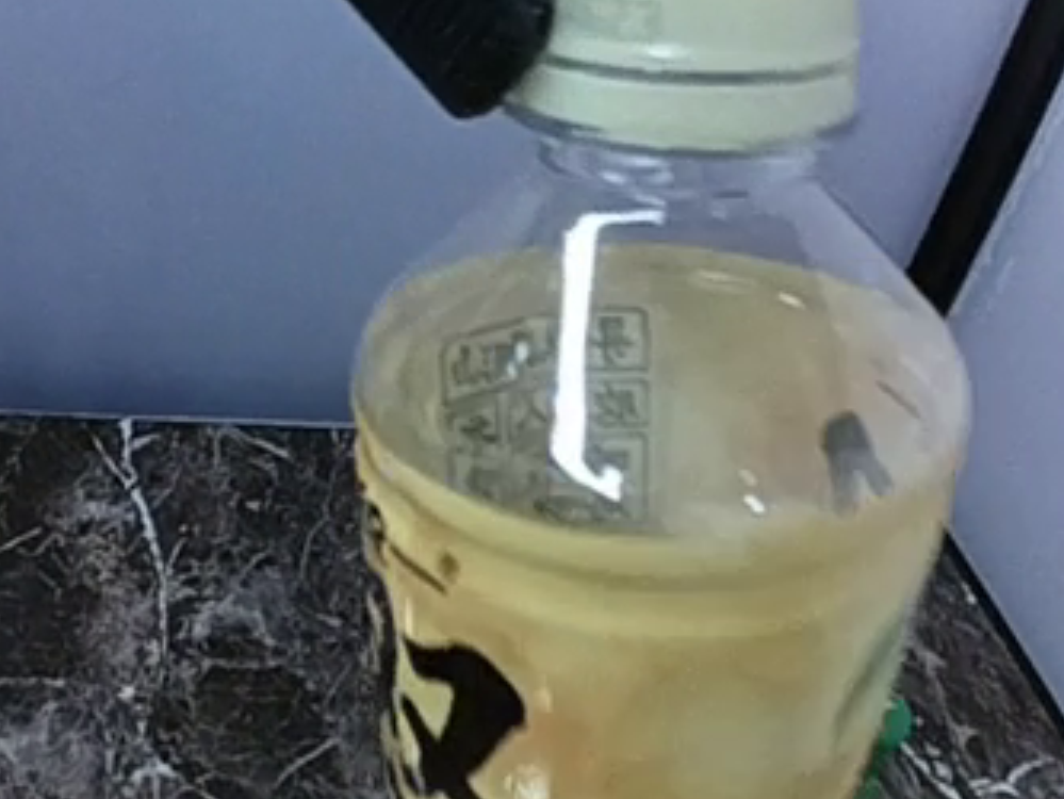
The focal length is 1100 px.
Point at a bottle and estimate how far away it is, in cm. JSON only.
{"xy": [663, 407], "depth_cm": 8.5}
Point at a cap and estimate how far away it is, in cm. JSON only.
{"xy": [704, 23], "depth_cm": 7.8}
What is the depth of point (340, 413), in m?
0.693
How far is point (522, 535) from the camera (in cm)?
8.7
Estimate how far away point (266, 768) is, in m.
0.444
